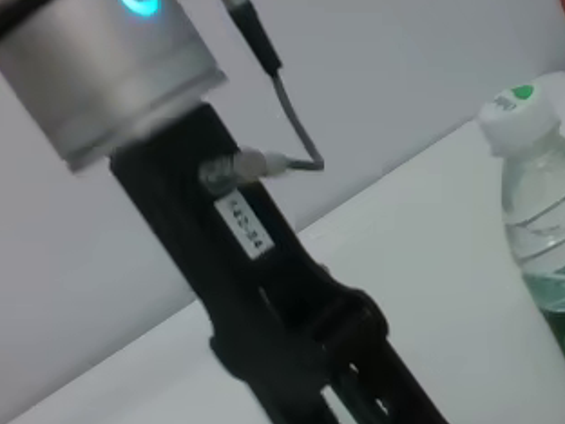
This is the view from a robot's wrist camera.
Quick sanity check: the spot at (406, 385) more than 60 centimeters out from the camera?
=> No.
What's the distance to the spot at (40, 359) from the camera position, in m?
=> 0.943 meters.
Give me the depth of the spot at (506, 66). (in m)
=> 0.998 meters.
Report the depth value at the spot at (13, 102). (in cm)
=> 89.0 centimeters.
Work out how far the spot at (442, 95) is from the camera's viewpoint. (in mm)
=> 989 millimeters.
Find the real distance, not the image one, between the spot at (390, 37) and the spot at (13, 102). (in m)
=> 0.317 meters.
